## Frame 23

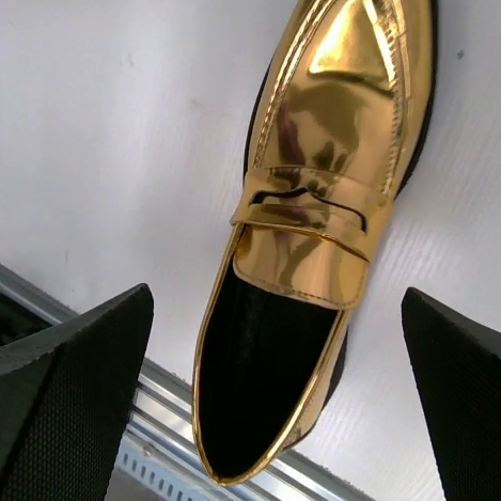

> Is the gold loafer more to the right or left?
Right.
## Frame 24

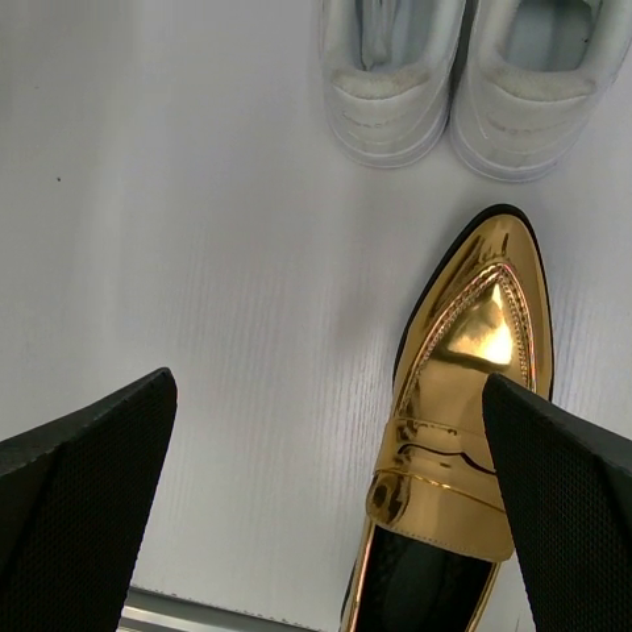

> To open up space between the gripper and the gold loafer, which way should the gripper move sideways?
Left.
